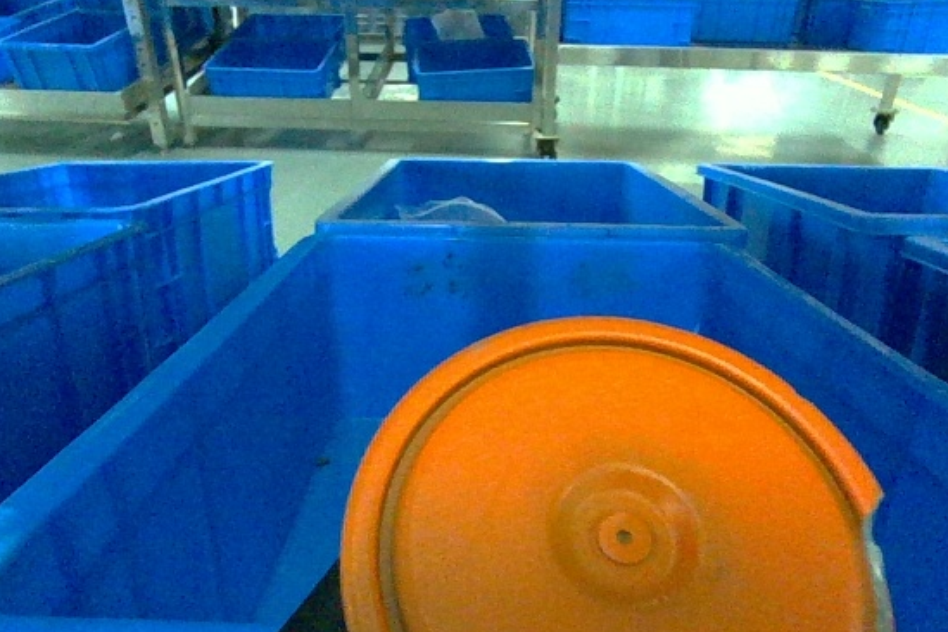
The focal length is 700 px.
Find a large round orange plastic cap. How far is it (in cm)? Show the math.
Location: (610, 555)
Edge pixels: (344, 539), (869, 539)
Size in pixels = 869 - 344 = 525 px
Actual size: about 4.9 cm
Depth = focal length * actual size / size in pixels = 700 * 4.9 / 525 = 6.5 cm
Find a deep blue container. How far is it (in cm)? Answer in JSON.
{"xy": [544, 199], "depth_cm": 97.5}
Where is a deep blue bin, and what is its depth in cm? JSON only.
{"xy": [829, 227], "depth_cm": 62.3}
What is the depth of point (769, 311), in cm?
43.2
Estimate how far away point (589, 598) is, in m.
0.06
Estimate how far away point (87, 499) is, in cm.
20.4
